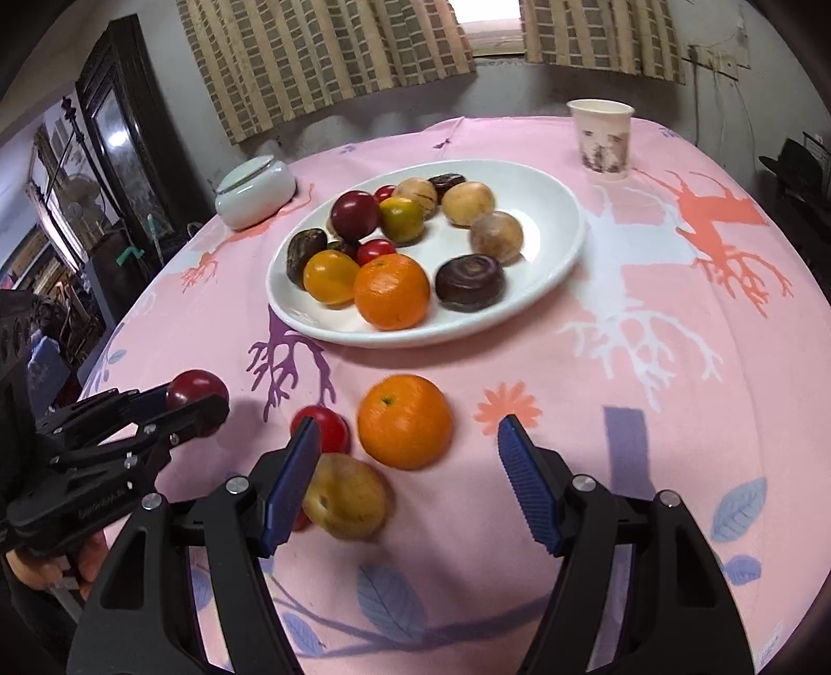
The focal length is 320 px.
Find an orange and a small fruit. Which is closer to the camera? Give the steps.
Orange: at (405, 418), depth: about 13.0 cm
Small fruit: at (330, 272), depth: about 20.4 cm
Compare the depths: 13.0 < 20.4
Closer to the camera: orange
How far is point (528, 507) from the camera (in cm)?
8.2
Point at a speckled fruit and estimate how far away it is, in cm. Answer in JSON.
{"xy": [494, 233], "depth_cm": 19.6}
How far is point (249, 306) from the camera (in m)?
0.28
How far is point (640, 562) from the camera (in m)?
0.05
